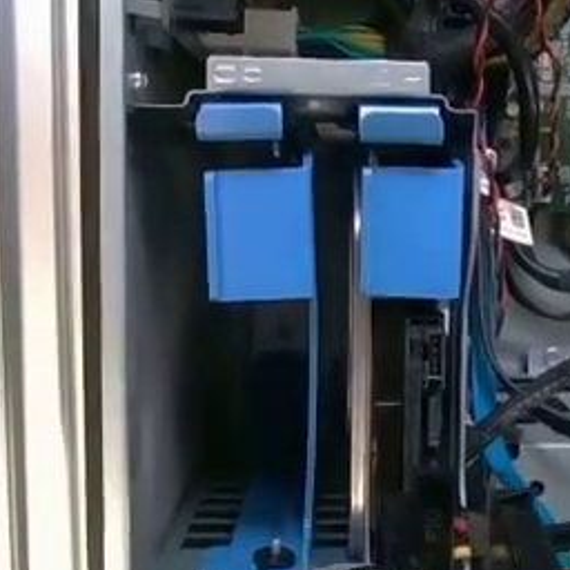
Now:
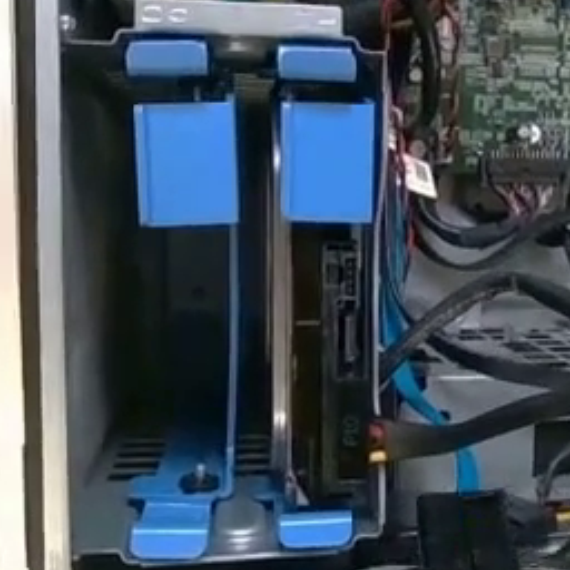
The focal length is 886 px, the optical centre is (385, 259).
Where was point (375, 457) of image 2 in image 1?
[459, 552]
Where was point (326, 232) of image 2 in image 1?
[409, 306]
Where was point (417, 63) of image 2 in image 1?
[514, 97]
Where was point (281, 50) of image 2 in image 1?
[362, 111]
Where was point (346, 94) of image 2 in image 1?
[433, 157]
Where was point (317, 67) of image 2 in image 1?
[401, 130]
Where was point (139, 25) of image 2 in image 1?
[211, 86]
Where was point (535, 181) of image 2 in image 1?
out of view
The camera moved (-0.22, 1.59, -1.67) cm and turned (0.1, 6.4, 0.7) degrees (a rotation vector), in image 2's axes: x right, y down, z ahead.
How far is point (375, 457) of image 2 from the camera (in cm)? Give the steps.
Match in image 1: (459, 552)
Lens distortion: small
Corrected for the turn = (459, 552) rotated by (-0.1, -6.4, -0.7) degrees = (363, 552)
Disparity in y = 552 - 457 = 95 px
Pixels from centre = 552 - 259 = 293 px
Depth = (focal length * move down - pixels from centre * move ahead) / disparity = (886 * 1.59 - 293 * (-1.67)) / 95 = (1408.74 - (-489.31)) / 95 = 1898.05 / 95 = 20.0 cm
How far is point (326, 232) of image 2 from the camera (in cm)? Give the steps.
Match in image 1: (409, 306)
Lens distortion: small
Corrected for the turn = (409, 306) rotated by (-0.1, -6.4, -0.7) degrees = (310, 308)
Disparity in y = 308 - 232 = 76 px
Pixels from centre = 308 - 259 = 49 px
Depth = (focal length * move down - pixels from centre * move ahead) / disparity = (886 * 1.59 - 49 * (-1.67)) / 76 = (1408.74 - (-81.83)) / 76 = 1490.57 / 76 = 19.6 cm
